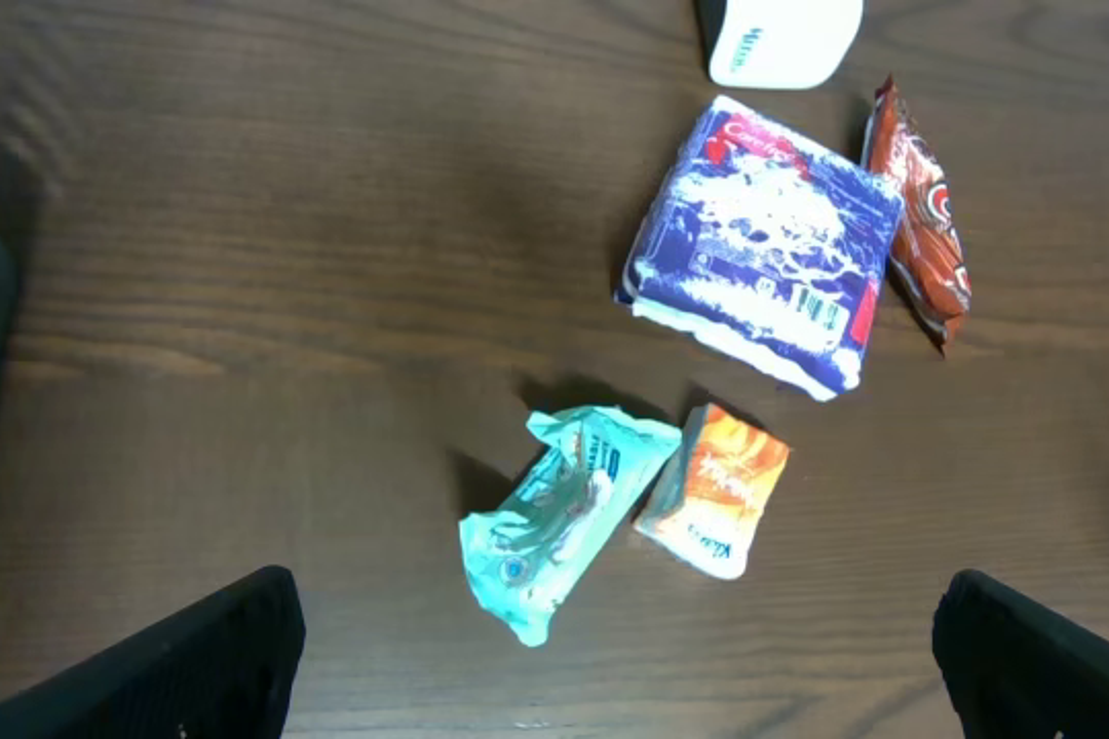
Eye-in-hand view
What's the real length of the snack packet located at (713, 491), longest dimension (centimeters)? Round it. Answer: Around 7 centimeters, longest side.
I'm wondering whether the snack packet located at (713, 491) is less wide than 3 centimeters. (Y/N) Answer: N
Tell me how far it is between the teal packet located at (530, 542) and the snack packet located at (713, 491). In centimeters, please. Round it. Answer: Somewhere around 9 centimeters.
